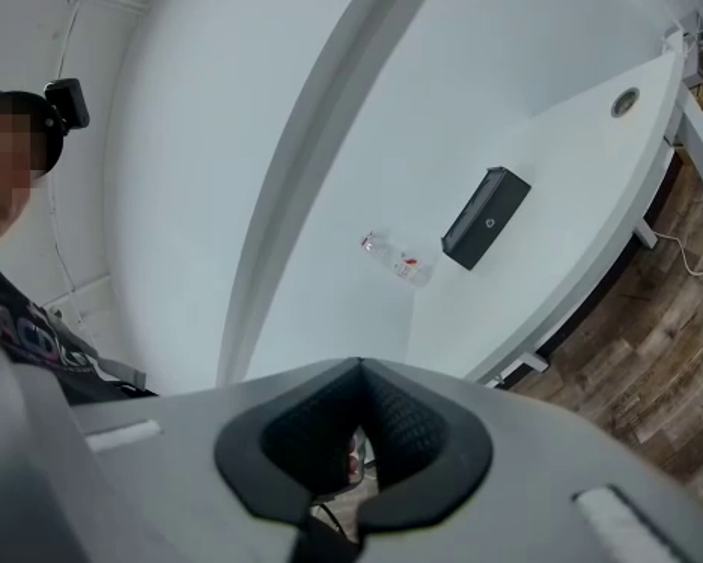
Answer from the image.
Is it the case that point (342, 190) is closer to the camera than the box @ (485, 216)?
no
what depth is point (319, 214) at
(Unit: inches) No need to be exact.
35
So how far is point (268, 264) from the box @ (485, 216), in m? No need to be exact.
0.95
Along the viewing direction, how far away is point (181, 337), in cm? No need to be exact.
138
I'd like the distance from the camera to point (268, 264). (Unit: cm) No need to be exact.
108
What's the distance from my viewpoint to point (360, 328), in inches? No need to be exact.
42
